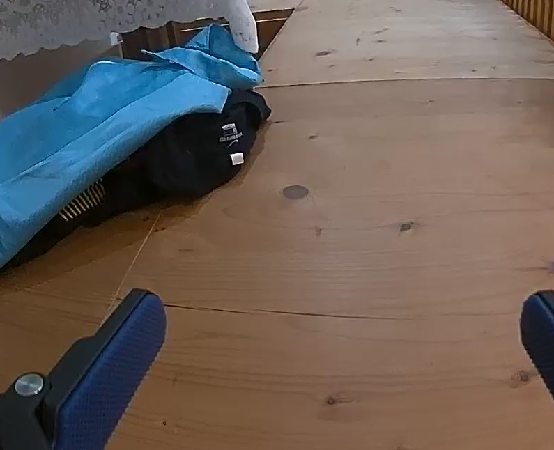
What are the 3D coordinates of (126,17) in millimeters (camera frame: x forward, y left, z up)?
(683, 286, 362)

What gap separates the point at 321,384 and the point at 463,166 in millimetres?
311

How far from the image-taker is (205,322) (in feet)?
1.182

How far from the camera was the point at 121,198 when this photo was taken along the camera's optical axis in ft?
1.610

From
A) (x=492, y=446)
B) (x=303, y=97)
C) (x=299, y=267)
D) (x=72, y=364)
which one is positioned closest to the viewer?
(x=72, y=364)

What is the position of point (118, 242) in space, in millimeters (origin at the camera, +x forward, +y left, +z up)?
(460, 178, -24)

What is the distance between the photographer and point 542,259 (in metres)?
0.336

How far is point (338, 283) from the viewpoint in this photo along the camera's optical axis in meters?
0.369

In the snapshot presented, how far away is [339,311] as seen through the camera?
346mm

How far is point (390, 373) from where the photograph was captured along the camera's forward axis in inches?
11.53

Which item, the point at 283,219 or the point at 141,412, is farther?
the point at 283,219

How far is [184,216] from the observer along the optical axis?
0.479 metres

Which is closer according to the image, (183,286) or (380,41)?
(183,286)

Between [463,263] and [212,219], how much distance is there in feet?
0.861

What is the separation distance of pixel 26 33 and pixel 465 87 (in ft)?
2.868

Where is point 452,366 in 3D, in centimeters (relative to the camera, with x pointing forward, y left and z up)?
(28.5, -12.4, -10.7)

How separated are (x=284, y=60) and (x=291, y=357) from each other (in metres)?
0.675

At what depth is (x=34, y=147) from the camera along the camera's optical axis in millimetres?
498

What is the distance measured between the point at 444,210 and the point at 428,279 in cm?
9.7

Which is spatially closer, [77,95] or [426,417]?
[426,417]

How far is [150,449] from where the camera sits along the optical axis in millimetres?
274

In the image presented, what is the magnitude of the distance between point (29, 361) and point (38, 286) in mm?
100

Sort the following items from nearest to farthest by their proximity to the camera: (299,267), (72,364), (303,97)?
(72,364)
(299,267)
(303,97)
